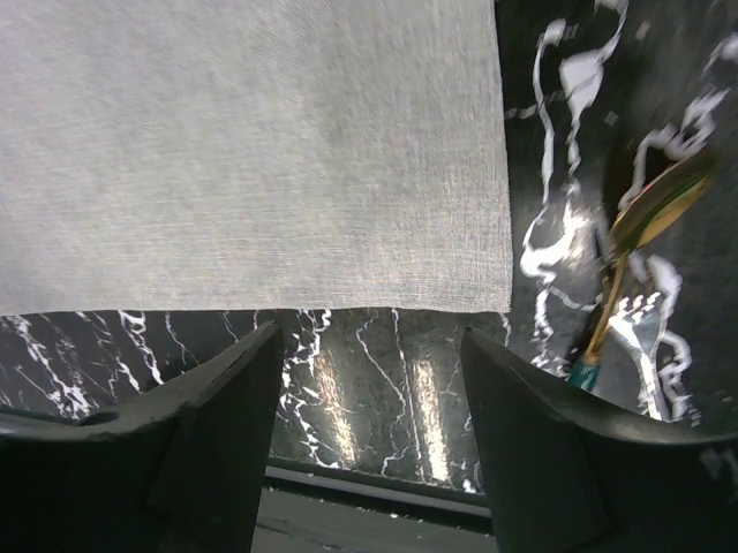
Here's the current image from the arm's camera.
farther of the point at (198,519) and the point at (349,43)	the point at (349,43)
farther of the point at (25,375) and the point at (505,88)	the point at (25,375)
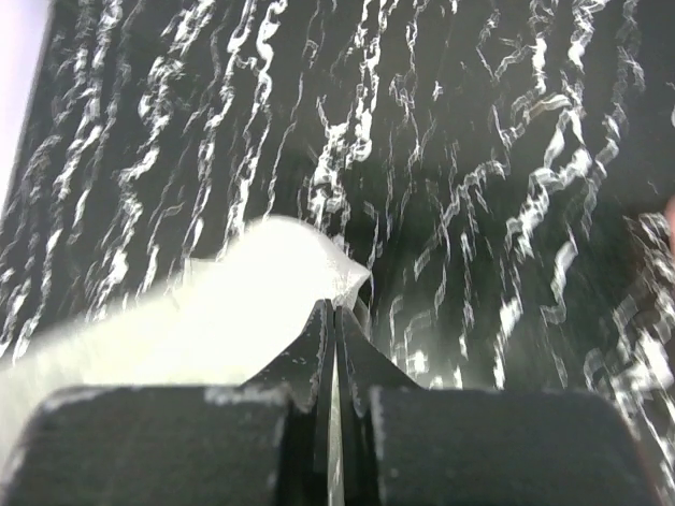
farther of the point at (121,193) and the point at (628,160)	the point at (121,193)
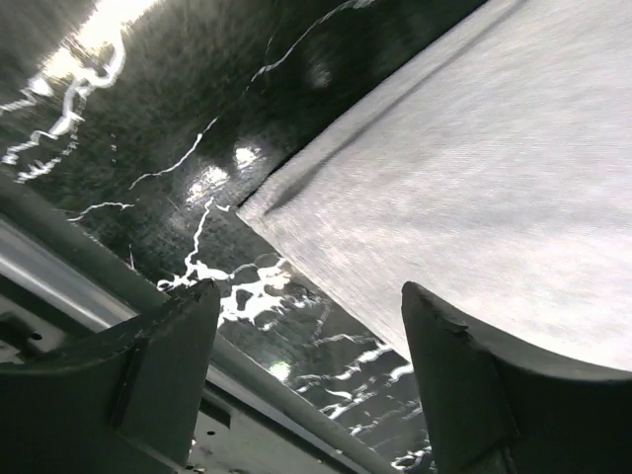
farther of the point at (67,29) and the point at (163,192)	the point at (163,192)
